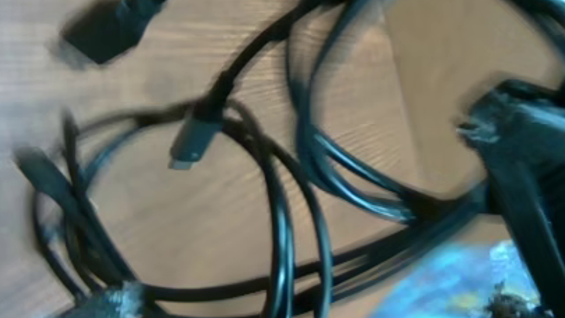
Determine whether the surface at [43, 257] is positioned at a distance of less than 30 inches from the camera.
yep
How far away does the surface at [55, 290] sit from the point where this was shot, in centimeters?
The camera is separated from the surface at [55, 290] by 34.2 centimeters.
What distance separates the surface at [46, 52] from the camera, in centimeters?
Looking through the camera, the surface at [46, 52] is about 35.8 centimeters away.
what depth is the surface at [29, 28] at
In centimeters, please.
Relative to the camera, the surface at [29, 28] sits at a depth of 35.1 centimeters.
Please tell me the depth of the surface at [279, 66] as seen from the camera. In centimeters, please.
Looking through the camera, the surface at [279, 66] is about 56.7 centimeters away.
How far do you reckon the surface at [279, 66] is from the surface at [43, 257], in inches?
The estimated distance from the surface at [43, 257] to the surface at [279, 66] is 13.4 inches.
